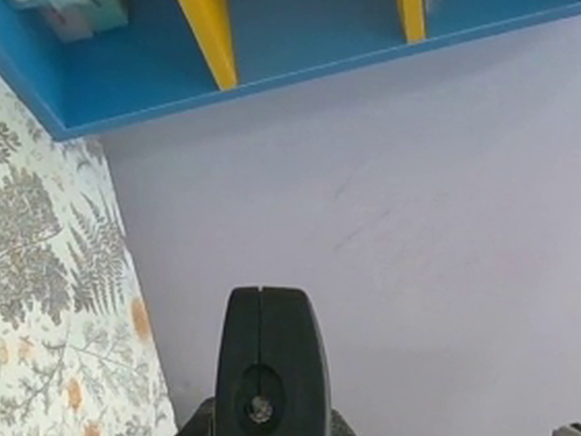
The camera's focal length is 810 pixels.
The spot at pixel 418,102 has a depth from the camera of 29.0 inches.
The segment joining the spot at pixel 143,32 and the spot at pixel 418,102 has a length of 9.9 inches.
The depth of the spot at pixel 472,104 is 28.9 inches.
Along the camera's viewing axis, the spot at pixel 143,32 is 24.7 inches out.
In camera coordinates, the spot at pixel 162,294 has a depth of 30.5 inches.
